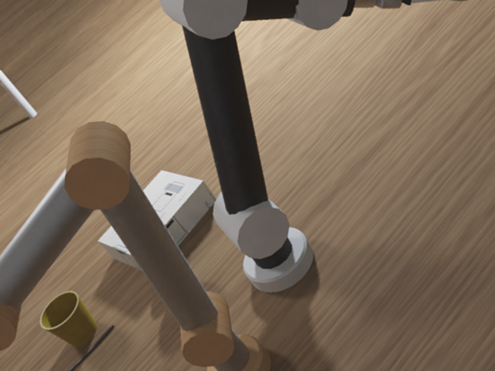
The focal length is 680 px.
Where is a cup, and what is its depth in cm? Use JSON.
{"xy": [74, 325], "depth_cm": 126.4}
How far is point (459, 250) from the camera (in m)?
1.04
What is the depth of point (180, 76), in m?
1.94
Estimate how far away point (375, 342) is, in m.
0.99
